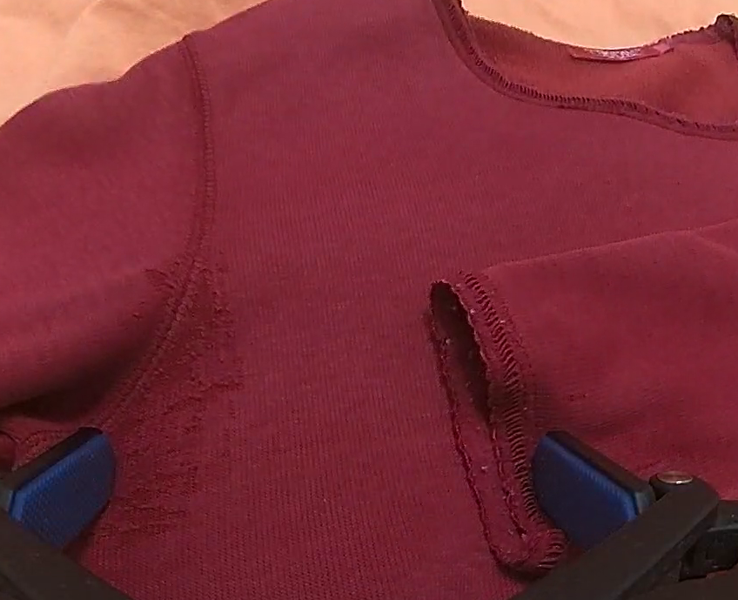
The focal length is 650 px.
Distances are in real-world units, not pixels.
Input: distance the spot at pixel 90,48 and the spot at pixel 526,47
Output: 18.7 cm.
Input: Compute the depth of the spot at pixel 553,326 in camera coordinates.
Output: 15.3 cm.
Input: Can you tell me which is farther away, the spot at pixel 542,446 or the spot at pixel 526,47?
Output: The spot at pixel 526,47.
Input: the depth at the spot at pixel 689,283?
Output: 16.5 cm.
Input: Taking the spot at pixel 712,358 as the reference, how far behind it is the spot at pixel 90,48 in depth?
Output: 9.4 cm.
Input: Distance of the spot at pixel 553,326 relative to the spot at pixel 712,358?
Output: 4.8 cm.
